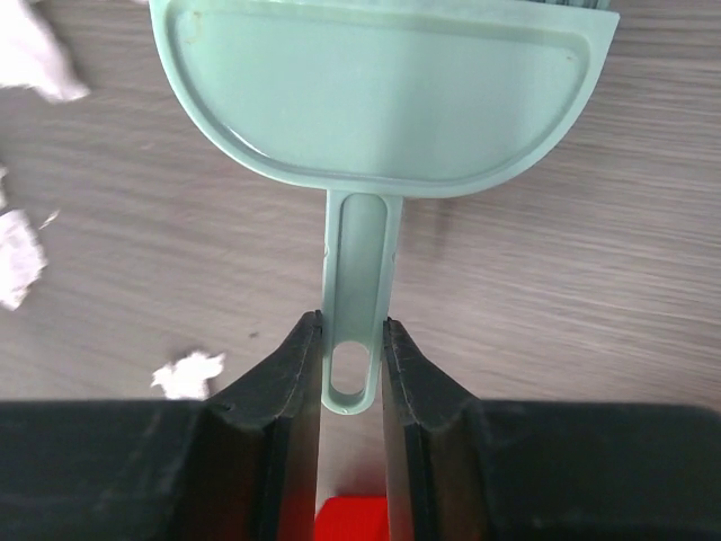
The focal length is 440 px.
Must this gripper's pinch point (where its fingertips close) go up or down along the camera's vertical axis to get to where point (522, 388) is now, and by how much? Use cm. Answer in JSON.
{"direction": "down", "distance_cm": 4.2}

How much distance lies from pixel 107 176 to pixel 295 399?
0.25 metres

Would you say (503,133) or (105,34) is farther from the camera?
(105,34)

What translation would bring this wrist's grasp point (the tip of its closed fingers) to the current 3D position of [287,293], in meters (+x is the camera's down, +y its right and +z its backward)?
(-0.005, -0.039, -0.102)

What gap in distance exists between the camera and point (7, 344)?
37.8cm

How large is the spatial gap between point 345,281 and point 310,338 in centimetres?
2.7

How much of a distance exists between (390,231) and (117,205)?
0.21 meters

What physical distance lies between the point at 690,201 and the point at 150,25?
10.00 inches

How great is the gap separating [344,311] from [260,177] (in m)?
0.12

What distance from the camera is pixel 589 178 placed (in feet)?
0.58

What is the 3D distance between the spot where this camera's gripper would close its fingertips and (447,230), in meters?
0.08

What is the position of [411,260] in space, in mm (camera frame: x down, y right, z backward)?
(-4, 24, -217)

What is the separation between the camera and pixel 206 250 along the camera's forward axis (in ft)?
0.85

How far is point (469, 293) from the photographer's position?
0.21m

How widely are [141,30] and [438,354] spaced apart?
22.4 cm

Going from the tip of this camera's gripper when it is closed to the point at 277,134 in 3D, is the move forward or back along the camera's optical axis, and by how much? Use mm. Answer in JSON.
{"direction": "back", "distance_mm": 28}

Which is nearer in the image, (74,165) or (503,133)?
(503,133)

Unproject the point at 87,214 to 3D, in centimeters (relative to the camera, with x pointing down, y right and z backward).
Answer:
(-3.6, -17.8, -28.3)

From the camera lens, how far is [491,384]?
0.749 feet

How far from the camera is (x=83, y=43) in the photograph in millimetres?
233

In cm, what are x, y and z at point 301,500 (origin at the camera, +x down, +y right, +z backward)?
(3.5, -0.9, -6.6)

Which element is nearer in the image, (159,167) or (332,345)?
(332,345)

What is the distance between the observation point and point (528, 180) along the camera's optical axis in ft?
0.60

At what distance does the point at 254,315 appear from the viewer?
266 millimetres

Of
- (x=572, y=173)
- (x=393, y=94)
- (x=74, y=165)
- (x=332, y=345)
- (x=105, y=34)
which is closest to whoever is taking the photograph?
(x=393, y=94)

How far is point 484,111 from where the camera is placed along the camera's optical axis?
0.12 m

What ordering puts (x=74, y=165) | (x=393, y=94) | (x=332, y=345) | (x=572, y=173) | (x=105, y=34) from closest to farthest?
(x=393, y=94) → (x=332, y=345) → (x=572, y=173) → (x=105, y=34) → (x=74, y=165)
